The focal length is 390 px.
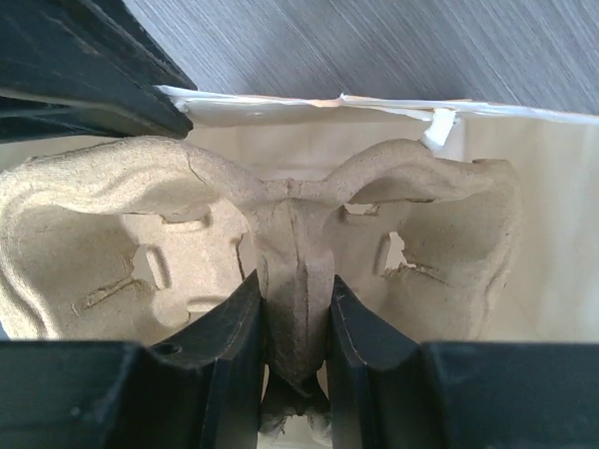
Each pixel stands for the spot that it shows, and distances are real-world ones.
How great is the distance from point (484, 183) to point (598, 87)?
29.7 cm

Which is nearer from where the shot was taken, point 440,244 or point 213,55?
point 440,244

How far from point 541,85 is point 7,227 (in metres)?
0.38

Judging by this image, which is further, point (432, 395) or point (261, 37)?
point (261, 37)

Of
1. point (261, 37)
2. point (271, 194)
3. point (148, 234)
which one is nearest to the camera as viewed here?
point (271, 194)

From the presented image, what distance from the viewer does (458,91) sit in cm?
33.9

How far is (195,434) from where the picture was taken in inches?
2.27

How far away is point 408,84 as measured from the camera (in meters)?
0.34

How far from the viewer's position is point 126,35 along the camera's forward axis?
8.6cm

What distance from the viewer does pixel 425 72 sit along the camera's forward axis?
1.107 feet

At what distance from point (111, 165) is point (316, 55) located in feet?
0.92

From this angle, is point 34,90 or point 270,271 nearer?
point 34,90

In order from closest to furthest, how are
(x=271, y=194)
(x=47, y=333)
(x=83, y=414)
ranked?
(x=83, y=414) < (x=271, y=194) < (x=47, y=333)

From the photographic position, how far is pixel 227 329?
83 millimetres

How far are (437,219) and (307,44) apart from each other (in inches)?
9.78

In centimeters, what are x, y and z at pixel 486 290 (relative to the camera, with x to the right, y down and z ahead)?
(7.0, 2.5, 14.5)

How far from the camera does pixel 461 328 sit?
0.490ft

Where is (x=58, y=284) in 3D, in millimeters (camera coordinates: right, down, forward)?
(-85, 21, 137)

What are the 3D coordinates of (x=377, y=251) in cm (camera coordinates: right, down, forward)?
(3.3, 1.2, 16.6)

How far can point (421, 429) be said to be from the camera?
38 millimetres

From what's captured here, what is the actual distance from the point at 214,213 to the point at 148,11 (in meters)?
0.29

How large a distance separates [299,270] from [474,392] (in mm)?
73

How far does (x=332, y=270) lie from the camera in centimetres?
10.7
